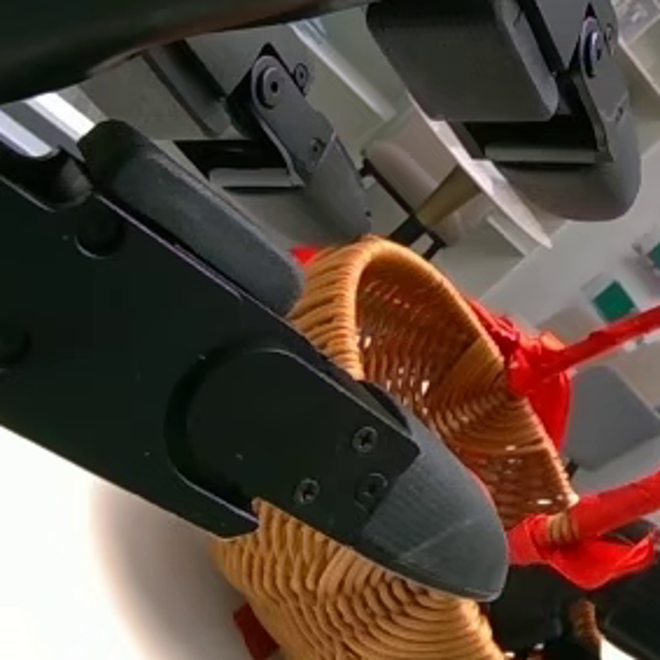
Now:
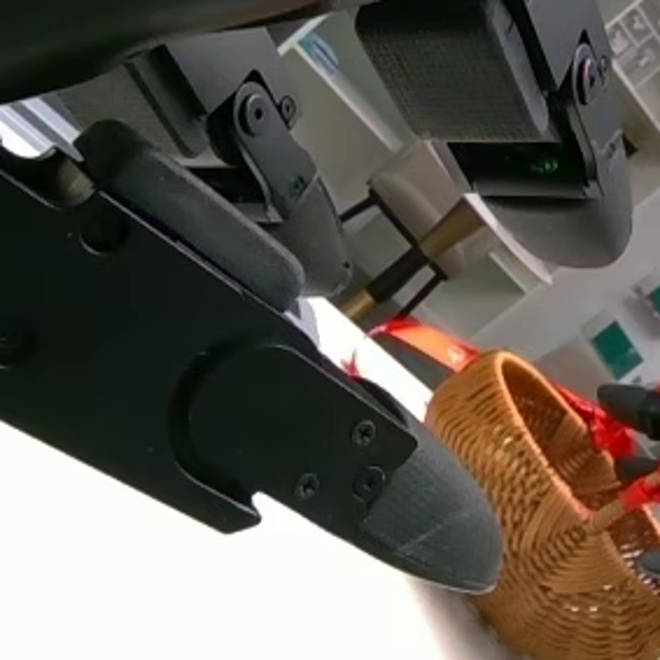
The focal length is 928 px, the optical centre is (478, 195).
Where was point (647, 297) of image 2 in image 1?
[647, 255]
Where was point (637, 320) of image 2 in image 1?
[638, 279]
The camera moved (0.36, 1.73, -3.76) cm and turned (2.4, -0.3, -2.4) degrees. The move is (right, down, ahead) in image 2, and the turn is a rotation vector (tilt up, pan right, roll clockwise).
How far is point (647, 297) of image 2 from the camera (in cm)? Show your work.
Match in image 1: (647, 255)
Lens distortion: small
Corrected for the turn = (647, 255) rotated by (-2.4, 0.3, 2.4) degrees = (649, 301)
Parallax in y = 301 − 297 = 4 px, too small to triangulate
Estimated depth ≈ 384.4 cm
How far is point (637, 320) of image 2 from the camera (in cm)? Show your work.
Match in image 1: (638, 279)
Lens distortion: small
Corrected for the turn = (638, 279) rotated by (-2.4, 0.3, 2.4) degrees = (639, 325)
Parallax in y = 325 − 320 = 5 px, too small to triangulate
Estimated depth ≈ 380.3 cm
